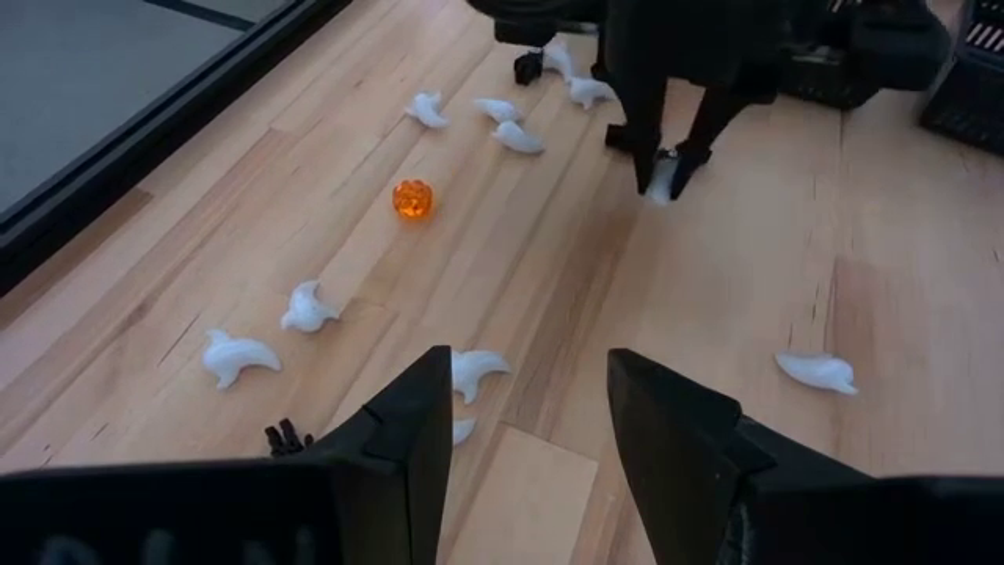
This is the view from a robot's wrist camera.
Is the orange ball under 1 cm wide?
No.
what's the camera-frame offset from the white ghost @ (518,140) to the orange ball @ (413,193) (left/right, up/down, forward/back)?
Left: 5.9 cm; down: 4.0 cm; back: 3.4 cm.
